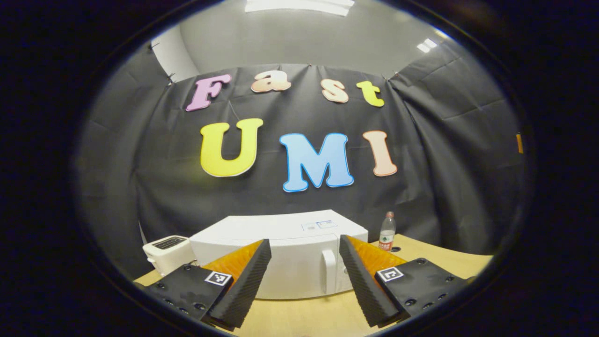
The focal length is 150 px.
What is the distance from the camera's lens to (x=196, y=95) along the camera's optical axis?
0.707 meters

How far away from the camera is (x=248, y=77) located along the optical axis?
790 millimetres

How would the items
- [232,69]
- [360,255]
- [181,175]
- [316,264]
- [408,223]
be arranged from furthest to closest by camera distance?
[232,69], [408,223], [181,175], [316,264], [360,255]

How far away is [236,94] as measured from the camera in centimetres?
74.1

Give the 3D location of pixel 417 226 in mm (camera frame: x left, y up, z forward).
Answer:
(-745, -397, 671)

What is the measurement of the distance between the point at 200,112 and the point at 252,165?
1.678 ft

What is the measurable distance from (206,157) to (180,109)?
49.1 cm

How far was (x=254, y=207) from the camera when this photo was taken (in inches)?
25.03

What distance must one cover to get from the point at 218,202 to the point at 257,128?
446 millimetres

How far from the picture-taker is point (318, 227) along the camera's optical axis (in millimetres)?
354

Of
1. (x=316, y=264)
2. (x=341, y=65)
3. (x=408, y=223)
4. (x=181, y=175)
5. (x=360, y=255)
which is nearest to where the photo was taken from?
(x=360, y=255)

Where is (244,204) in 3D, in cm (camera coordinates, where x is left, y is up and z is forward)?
(24.7, -17.1, 62.7)

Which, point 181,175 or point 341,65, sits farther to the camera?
point 341,65

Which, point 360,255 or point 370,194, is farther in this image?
point 370,194

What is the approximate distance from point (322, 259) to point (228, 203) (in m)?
0.503

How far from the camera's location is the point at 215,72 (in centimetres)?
77.4

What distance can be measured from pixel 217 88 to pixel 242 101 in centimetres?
27.9

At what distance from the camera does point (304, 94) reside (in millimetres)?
803

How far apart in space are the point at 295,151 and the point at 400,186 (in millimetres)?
668

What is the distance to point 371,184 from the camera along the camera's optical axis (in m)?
0.736

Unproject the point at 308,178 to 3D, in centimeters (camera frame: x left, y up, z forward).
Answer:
(-3.9, -3.7, 70.3)

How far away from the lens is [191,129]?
0.630 meters

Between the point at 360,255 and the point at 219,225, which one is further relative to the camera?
the point at 219,225
